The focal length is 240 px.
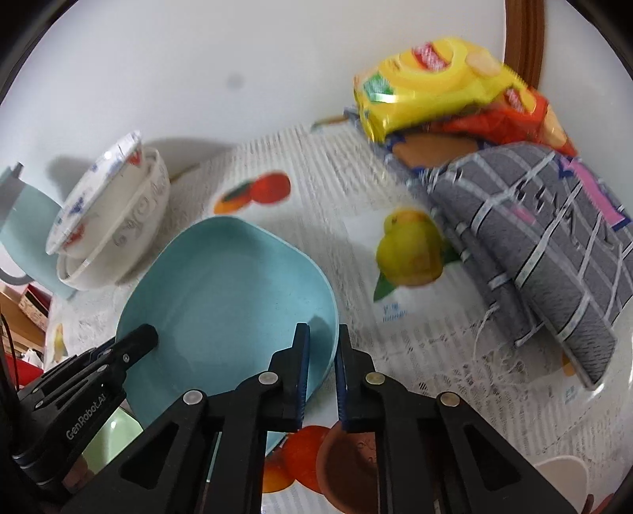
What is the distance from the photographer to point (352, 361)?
9.0 cm

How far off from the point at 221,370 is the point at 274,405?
0.308ft

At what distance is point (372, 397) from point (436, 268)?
0.120 metres

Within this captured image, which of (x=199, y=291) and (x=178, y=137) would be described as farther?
(x=178, y=137)

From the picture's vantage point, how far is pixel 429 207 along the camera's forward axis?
0.177 meters

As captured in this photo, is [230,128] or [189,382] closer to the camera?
[189,382]

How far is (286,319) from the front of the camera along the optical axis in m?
0.141

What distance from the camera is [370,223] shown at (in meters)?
0.187

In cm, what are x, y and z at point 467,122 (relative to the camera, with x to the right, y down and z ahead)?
(15.7, -15.9, 19.3)

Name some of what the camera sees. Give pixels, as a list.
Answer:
- grey checked cloth [534, 237]

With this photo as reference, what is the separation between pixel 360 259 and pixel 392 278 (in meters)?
0.027

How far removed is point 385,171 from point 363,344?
0.163 metres

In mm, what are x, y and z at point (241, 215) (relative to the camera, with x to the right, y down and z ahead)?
(-76, -51, 219)

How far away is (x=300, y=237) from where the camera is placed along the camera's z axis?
7.61 inches

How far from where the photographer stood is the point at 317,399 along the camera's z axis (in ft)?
0.441

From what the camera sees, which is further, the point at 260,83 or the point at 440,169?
the point at 260,83

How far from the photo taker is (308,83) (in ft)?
0.835

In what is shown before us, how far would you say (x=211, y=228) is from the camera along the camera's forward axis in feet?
0.509
